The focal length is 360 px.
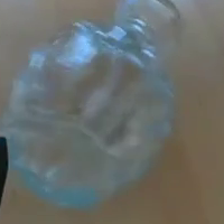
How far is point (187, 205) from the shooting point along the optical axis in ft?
0.503

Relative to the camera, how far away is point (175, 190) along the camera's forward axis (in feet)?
0.514

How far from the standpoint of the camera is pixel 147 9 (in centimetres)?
23.9

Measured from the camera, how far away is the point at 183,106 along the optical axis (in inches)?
7.39

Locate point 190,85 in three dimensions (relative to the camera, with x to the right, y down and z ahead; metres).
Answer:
(0.042, -0.015, 0.198)

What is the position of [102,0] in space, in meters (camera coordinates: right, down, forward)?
(-0.007, -0.075, 0.240)

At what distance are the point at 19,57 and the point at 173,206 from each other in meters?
0.111

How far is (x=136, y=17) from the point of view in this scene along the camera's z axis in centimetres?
23.1

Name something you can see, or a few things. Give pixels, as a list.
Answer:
- clear vase (91, 113)

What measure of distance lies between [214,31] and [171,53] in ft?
0.129

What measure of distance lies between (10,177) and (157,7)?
153 millimetres

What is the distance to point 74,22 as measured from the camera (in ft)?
0.728

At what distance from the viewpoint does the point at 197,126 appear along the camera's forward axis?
18.1 cm

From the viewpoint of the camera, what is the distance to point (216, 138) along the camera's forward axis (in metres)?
0.177
